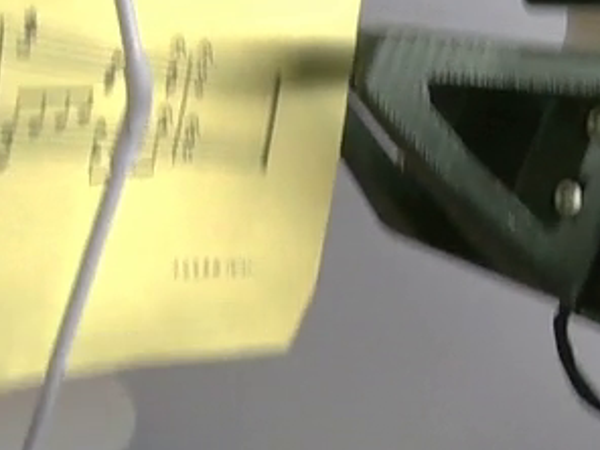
Need the camera-distance difference: the surface at (x=254, y=448) minus the surface at (x=440, y=236).
=> 529 millimetres
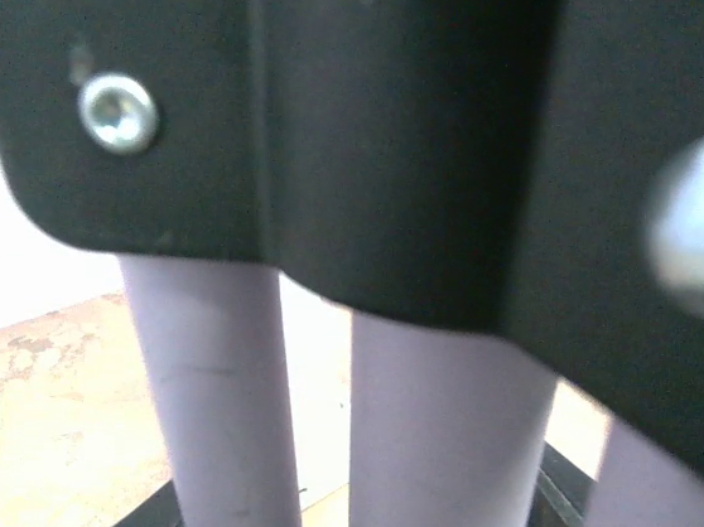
Need the camera-distance difference: the surface at (x=57, y=290) minus the surface at (x=314, y=526).
=> 258 millimetres
